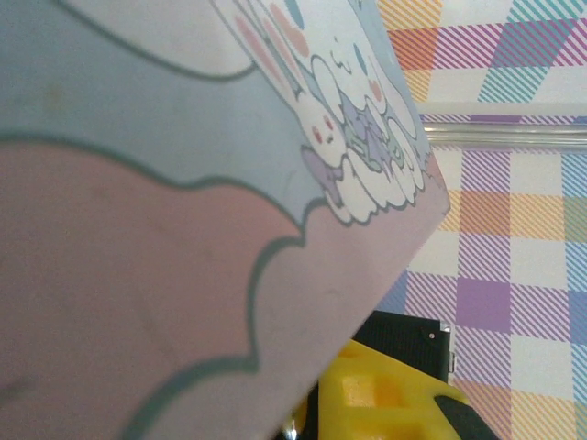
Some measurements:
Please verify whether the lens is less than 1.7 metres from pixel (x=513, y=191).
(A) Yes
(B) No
A
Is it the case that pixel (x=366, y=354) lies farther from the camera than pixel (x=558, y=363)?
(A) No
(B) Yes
A
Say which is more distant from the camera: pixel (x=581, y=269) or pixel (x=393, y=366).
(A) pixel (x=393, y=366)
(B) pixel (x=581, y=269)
B
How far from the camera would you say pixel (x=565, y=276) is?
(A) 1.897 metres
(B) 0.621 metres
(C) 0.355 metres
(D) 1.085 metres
B
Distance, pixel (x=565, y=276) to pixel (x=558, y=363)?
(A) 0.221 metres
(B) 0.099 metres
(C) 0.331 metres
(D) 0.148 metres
D
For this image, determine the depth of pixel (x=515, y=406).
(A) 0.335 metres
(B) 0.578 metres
B
